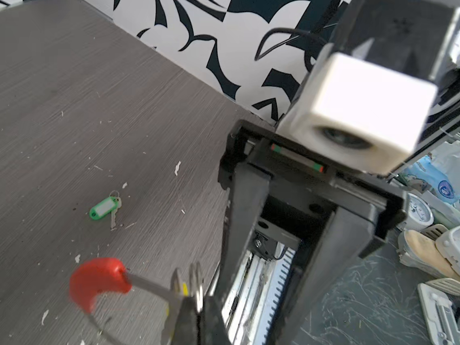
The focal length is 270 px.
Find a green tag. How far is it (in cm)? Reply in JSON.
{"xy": [110, 202], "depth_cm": 45.7}
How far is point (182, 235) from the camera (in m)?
0.471
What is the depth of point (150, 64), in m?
0.714
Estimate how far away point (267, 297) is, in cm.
45.2
